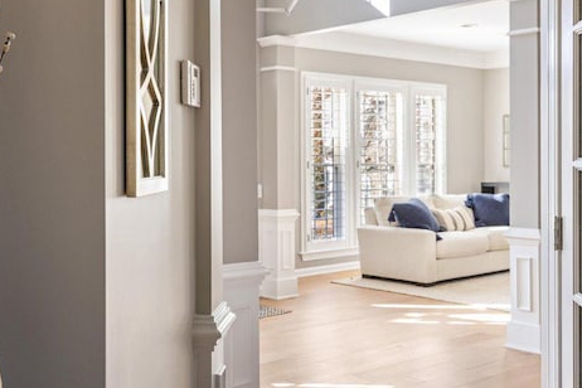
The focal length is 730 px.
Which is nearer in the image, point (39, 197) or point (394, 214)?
point (39, 197)

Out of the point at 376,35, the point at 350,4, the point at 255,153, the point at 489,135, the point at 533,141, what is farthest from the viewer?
the point at 489,135

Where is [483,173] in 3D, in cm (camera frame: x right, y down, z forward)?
(275, -30, 1040)

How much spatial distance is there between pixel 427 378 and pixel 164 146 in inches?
127

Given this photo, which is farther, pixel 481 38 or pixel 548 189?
pixel 481 38

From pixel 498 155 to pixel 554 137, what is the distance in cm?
840

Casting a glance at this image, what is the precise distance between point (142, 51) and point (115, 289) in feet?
1.46

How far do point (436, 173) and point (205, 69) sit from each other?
8.10 m

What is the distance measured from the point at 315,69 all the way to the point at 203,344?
6.64m

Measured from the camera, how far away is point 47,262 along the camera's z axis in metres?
1.21

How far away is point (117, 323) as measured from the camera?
1284mm

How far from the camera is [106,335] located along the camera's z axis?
1222mm

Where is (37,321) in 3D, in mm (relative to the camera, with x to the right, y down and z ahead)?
(-421, 212, 1215)

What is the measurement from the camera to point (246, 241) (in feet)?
10.8

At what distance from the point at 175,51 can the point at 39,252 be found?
716 millimetres

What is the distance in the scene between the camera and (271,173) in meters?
7.21

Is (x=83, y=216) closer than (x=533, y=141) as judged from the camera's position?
Yes

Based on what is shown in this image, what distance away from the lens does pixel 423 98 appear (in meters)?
9.57

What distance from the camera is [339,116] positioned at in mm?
8572

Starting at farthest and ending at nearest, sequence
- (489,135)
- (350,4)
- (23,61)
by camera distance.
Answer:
(489,135) > (350,4) > (23,61)

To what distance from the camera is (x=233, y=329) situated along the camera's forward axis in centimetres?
323

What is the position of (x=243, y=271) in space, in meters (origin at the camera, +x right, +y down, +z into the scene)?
(-0.21, 0.35, 3.26)

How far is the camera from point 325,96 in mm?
8419
